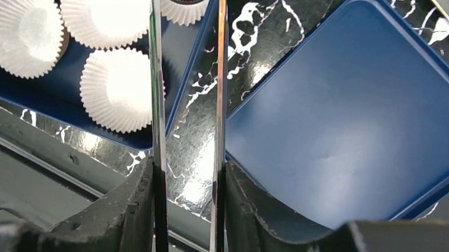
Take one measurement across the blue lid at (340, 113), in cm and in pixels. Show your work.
True span ≈ 18.7 cm
Endpoints: (287, 58), (428, 205)
Span in the image = √((428 - 287)² + (205 - 58)²) = 204 px
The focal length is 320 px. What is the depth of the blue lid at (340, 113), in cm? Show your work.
Distance from the camera = focal length · true span / span in the image = 320 · 18.7 / 204 = 29.3 cm
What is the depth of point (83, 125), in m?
0.269
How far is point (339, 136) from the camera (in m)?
0.290
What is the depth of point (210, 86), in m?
0.294
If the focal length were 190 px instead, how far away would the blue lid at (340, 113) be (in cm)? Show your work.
Distance from the camera = focal length · true span / span in the image = 190 · 18.7 / 204 = 17.4 cm
